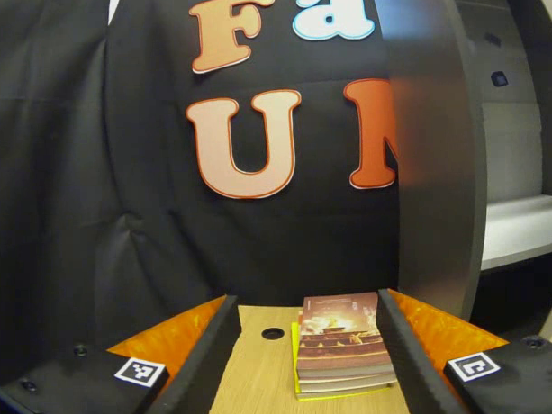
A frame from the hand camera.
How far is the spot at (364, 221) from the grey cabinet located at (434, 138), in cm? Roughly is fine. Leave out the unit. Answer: 45
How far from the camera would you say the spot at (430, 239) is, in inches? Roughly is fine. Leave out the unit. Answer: 16
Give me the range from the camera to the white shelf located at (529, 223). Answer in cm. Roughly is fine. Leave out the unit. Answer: 33
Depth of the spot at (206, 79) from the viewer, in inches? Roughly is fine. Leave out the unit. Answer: 30
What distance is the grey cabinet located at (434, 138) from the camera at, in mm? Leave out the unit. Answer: 353
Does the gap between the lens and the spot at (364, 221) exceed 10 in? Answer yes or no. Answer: yes
